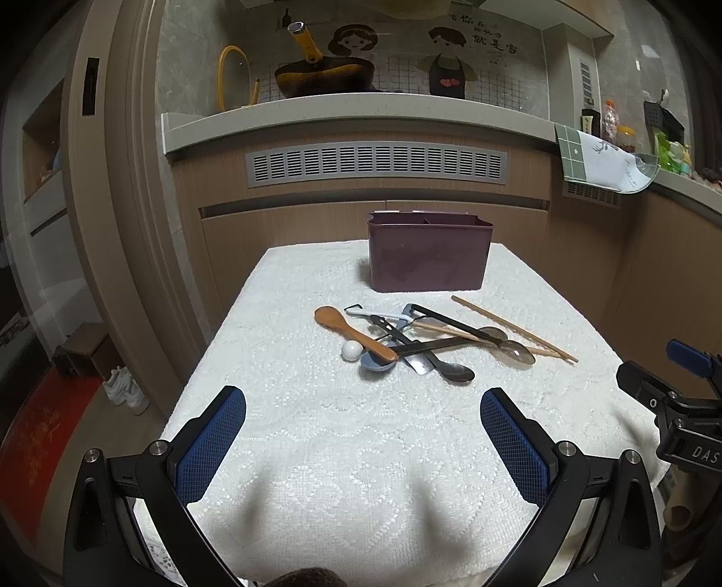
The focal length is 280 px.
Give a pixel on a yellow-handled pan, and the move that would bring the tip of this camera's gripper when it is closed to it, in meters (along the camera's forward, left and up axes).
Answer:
(325, 77), offset (0.420, 0.096, 0.641)

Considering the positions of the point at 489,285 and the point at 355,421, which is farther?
the point at 489,285

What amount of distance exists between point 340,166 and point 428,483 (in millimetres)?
567

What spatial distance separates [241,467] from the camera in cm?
18.0

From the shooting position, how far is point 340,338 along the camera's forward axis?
0.325 m

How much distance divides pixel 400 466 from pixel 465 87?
1300 millimetres

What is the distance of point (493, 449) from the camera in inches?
7.42

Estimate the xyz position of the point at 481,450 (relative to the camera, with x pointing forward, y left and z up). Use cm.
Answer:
(18.9, -9.8, -11.8)

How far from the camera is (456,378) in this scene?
254 mm

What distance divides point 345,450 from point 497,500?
12.6 cm

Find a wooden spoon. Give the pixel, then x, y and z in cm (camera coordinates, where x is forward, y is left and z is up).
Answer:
[352, 330], at (31.6, 1.0, -2.8)

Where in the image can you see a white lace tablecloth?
[343,452]

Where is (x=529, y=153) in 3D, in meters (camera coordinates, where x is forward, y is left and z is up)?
(0.510, -0.410, 0.370)

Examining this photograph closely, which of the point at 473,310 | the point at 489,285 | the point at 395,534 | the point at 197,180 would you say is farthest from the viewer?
the point at 197,180

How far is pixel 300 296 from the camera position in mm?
412

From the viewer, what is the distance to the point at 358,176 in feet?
1.797

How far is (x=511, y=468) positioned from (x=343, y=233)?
591 millimetres

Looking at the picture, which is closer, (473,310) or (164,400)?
(473,310)

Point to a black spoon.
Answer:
(456,371)

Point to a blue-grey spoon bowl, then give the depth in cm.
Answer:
(372, 364), 25.9 cm

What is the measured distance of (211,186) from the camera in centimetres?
53.2

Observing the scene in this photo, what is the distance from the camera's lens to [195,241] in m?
0.596

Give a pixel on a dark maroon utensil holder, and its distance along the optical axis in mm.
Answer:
(429,253), 382 mm
